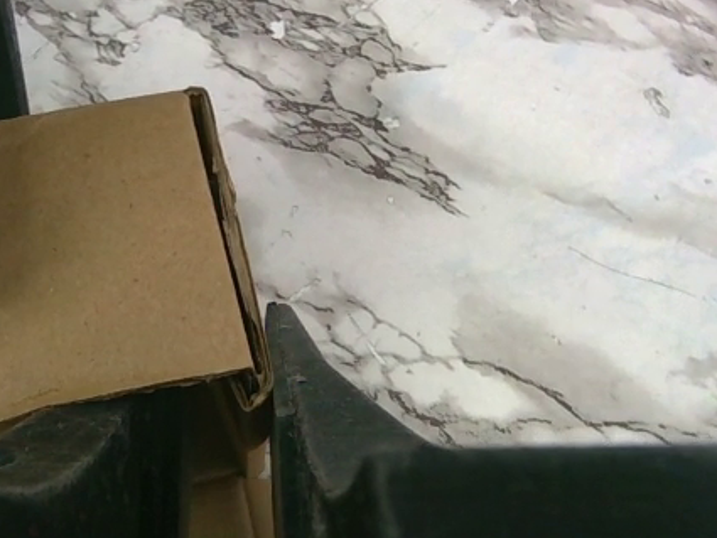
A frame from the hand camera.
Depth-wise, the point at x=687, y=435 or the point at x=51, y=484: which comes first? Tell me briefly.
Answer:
The closer one is the point at x=51, y=484.
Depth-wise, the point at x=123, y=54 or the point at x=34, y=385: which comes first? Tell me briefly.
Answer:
The closer one is the point at x=34, y=385.
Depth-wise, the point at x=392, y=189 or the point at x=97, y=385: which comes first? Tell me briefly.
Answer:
The closer one is the point at x=97, y=385.
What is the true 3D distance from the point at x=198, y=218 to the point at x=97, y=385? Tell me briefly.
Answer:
Roughly 2.8 centimetres.
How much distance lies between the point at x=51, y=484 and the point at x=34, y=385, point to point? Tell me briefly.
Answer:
Just about 3.8 centimetres.
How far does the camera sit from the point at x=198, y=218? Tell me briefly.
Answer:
Somewhere near 10.5 centimetres.
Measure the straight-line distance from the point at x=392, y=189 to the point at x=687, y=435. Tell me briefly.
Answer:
The distance is about 10.0 centimetres.
